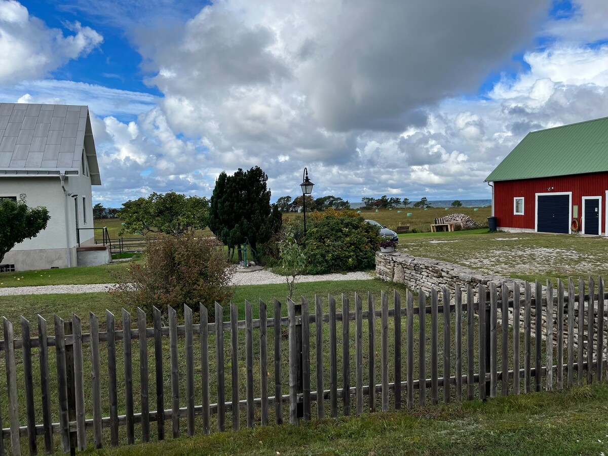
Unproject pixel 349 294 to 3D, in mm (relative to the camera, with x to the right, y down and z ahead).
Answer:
(1170, 1706, 11266)

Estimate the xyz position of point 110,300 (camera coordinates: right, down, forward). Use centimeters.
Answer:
(-469, 175, 1058)

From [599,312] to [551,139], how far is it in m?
29.6

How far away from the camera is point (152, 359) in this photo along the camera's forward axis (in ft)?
23.4

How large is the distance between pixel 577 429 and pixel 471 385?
3.82 ft

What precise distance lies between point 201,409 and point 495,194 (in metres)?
31.9

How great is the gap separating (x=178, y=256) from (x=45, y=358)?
4.68m

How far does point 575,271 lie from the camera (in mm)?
12227

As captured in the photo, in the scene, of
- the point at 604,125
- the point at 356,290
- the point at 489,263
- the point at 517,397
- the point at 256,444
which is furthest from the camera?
the point at 604,125

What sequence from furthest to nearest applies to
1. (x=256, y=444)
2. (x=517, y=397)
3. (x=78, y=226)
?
(x=78, y=226) > (x=517, y=397) > (x=256, y=444)

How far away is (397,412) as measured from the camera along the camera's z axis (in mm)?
4723

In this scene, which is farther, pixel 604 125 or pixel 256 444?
pixel 604 125

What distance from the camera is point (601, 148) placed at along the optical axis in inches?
1022

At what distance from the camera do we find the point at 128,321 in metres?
4.09

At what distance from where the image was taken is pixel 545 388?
5.31 metres

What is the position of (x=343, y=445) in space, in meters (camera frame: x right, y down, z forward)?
(0.36, 1.94, 3.90)

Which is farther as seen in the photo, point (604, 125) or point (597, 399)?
point (604, 125)

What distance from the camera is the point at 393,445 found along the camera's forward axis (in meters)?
3.81

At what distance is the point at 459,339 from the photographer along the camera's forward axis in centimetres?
469

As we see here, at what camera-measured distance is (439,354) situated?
6641mm

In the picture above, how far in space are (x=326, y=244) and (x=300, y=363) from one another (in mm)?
11672

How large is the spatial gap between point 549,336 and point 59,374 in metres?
5.40

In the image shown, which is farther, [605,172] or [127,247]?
[127,247]
